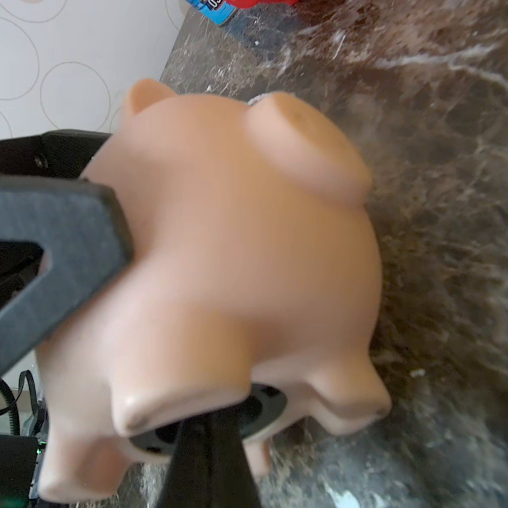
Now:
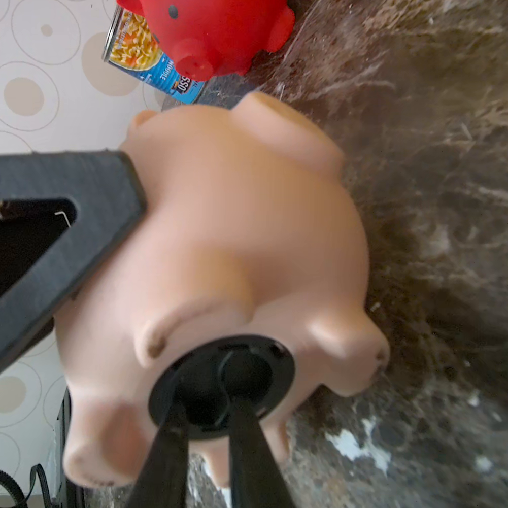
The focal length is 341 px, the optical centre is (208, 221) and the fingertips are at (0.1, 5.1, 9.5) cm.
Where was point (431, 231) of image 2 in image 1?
out of view
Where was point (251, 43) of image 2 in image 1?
out of view
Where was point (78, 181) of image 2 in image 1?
[49, 223]
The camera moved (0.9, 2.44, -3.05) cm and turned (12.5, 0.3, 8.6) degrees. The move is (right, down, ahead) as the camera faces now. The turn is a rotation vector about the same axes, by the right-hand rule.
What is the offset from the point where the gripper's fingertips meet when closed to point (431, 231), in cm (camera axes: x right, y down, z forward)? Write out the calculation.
Same point in image 1: out of view, so can't triangulate
Depth by eye ≈ 11.1 cm
Right of the camera = (x - centre x) · depth / focal length = (431 - 208) · 11.1 / 341 = 7.3 cm
Down from the camera = (y - centre y) · depth / focal length = (231 - 221) · 11.1 / 341 = 0.3 cm
From the fingertips = (right, down, depth) - fingertips = (7.3, 0.3, 11.1) - (0.1, 5.1, 9.5) = (7.2, -4.8, 1.6) cm
Would the fingertips close on that exact spot? no
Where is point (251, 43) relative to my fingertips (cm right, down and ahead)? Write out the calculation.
Same point in image 1: out of view, so can't triangulate
Depth by eye ≈ 23.3 cm
Right of the camera ≈ 2.9 cm
Down from the camera ≈ -11.3 cm
From the fingertips = (right, down, depth) - fingertips = (2.9, -11.3, 23.3) - (0.1, 5.1, 9.5) = (2.8, -16.4, 13.8) cm
Would the fingertips close on that exact spot? no
